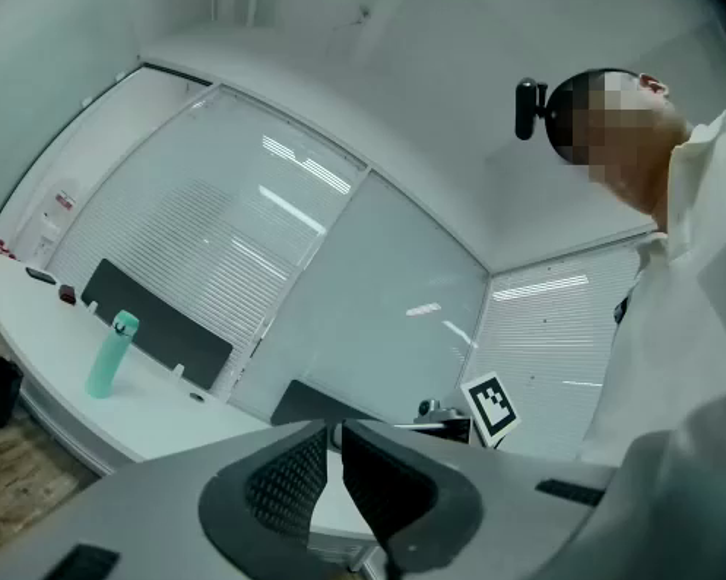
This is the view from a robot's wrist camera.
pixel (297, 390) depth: 0.96 m
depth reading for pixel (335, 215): 1.29 m
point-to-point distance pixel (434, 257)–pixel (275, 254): 1.07 m
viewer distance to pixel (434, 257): 1.56 m
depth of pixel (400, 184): 1.55 m
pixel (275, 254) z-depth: 1.08 m
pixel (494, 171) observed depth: 2.15 m
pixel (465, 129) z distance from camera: 1.93 m
